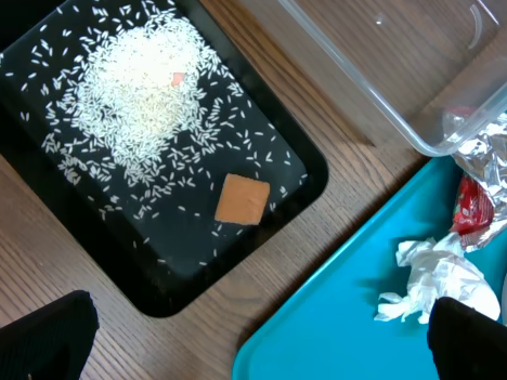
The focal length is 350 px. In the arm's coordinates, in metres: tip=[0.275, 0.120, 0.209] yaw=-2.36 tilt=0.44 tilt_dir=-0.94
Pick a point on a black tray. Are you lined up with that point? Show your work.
Black tray: pixel (0, 18)
Where the gripper would land: (244, 221)
Error right in the image ≈ -0.190 m
Error up in the image ≈ 0.156 m
Image right, in the arm's axes = (cos(yaw), sin(yaw)) = (cos(-2.36), sin(-2.36)) = (-0.710, -0.704)
Image up, in the arm's axes = (-sin(yaw), cos(yaw)) = (0.704, -0.710)
Move = error right × image right + error up × image up = -0.190 × (-0.710, -0.704) + 0.156 × (0.704, -0.710) = (0.245, 0.023) m
New position = tip + move = (0.275, 0.120) + (0.245, 0.023) = (0.520, 0.143) m
Length of the move = √(0.245² + 0.023²) = 0.246 m
Lined up (within 0.02 m)? 0.246 ≥ 0.02, so no
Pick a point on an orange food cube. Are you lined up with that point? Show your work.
Orange food cube: pixel (246, 191)
Where the gripper would land: (244, 221)
Error right in the image ≈ 0.001 m
Error up in the image ≈ 0.025 m
Image right, in the arm's axes = (cos(yaw), sin(yaw)) = (cos(-2.36), sin(-2.36)) = (-0.710, -0.704)
Image up, in the arm's axes = (-sin(yaw), cos(yaw)) = (0.704, -0.710)
Move = error right × image right + error up × image up = 0.001 × (-0.710, -0.704) + 0.025 × (0.704, -0.710) = (0.017, -0.018) m
New position = tip + move = (0.275, 0.120) + (0.017, -0.018) = (0.292, 0.102) m
Length of the move = √(0.017² + (-0.018)²) = 0.025 m
Lined up (within 0.02 m)? 0.025 ≥ 0.02, so no
